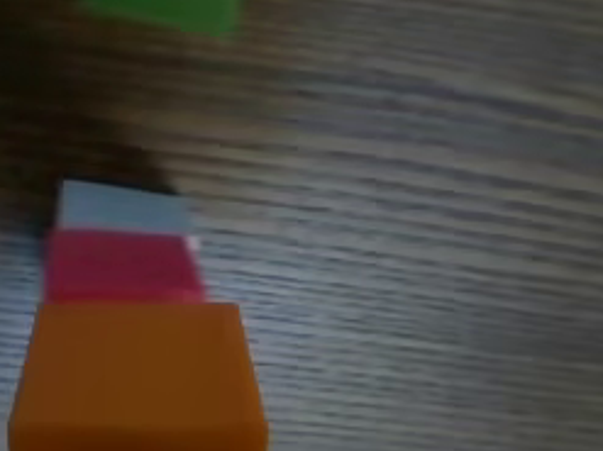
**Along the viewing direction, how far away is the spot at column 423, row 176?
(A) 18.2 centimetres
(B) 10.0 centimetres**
(A)

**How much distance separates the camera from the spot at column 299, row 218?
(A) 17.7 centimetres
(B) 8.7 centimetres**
(A)

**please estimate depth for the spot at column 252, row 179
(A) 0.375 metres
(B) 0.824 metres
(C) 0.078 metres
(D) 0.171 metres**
(D)

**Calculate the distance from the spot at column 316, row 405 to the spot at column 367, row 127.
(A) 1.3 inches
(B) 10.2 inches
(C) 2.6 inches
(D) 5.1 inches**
(C)

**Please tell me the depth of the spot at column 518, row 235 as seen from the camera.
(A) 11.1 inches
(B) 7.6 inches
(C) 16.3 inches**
(B)

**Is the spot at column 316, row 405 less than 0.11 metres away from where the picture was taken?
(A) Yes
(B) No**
(B)

